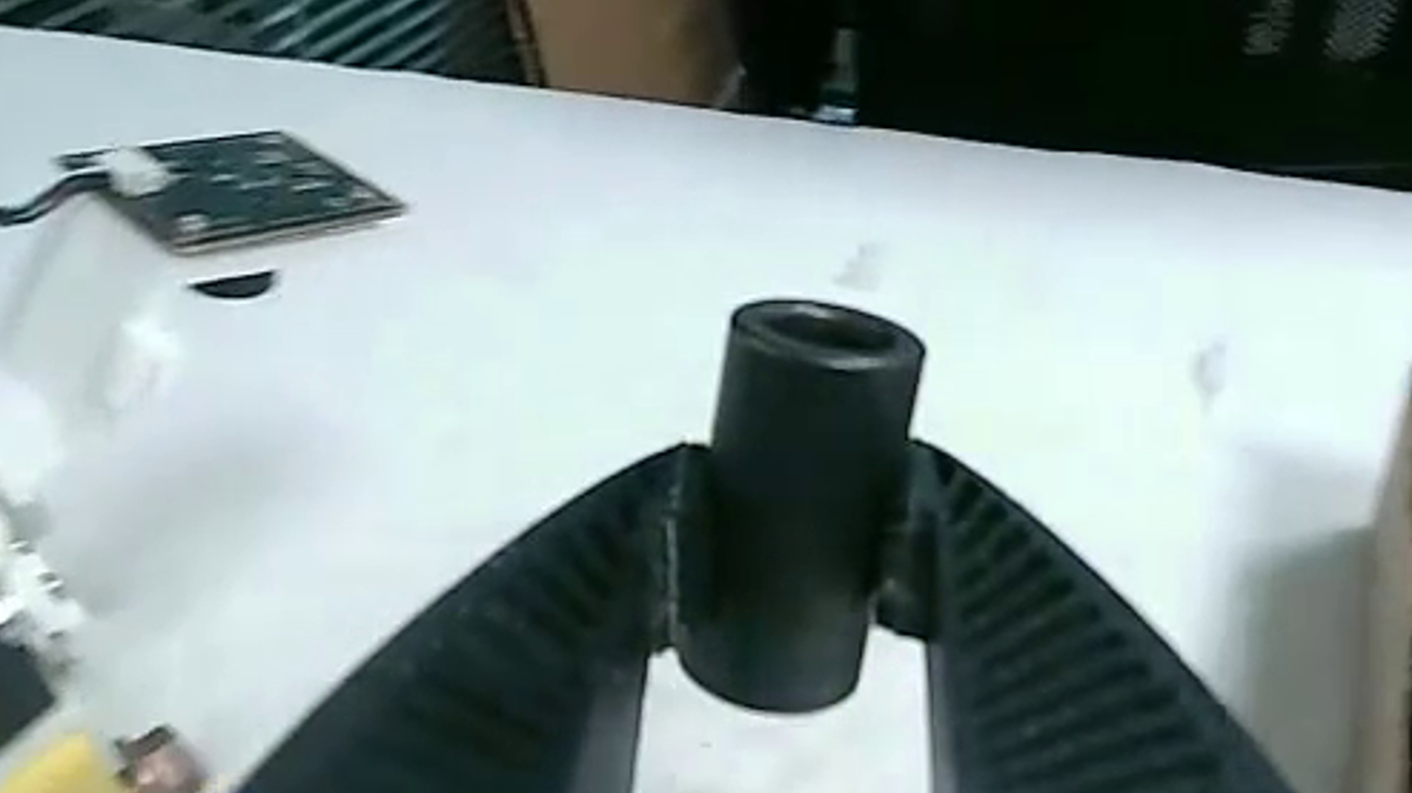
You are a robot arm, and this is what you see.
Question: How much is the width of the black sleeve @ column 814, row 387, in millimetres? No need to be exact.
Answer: 23mm

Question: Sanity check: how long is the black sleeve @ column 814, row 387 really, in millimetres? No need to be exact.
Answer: 41mm

